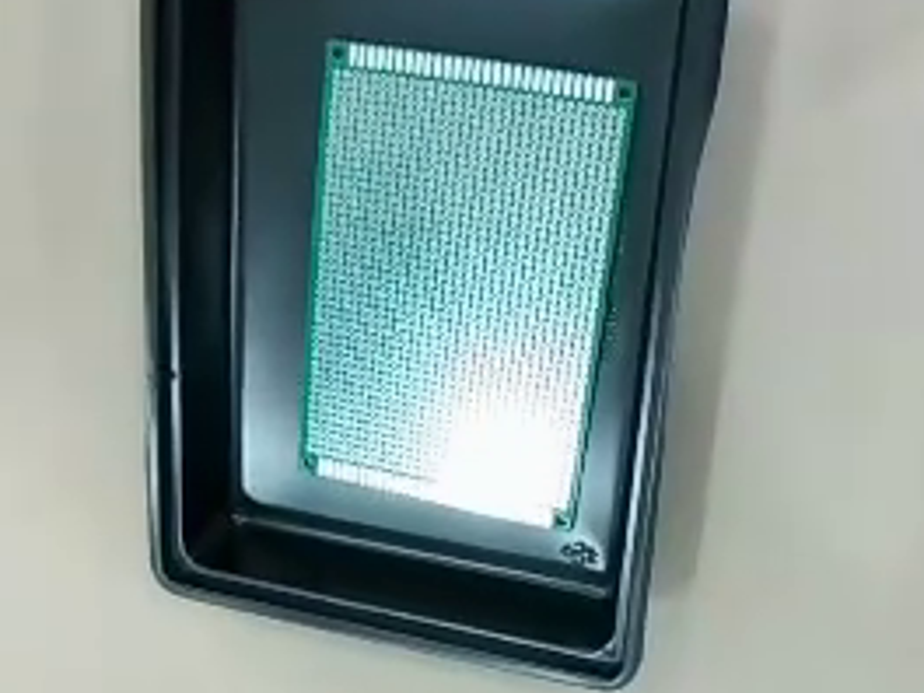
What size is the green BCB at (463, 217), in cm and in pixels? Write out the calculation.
Actual size ≈ 11.8 cm
Endpoints: (427, 499), (483, 61)
Size in pixels = √((483 − 427)² + (499 − 61)²) = 442 px
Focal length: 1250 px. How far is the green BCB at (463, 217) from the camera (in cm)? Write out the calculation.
Depth = focal length × actual size ÷ size in pixels = 1250 × 11.8 ÷ 442 = 33.4 cm
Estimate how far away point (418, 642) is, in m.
0.328
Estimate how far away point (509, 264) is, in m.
0.313
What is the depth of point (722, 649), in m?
0.340
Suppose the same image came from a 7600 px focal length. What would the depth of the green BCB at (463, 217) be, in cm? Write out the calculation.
Depth = focal length × actual size ÷ size in pixels = 7600 × 11.8 ÷ 442 = 202.9 cm
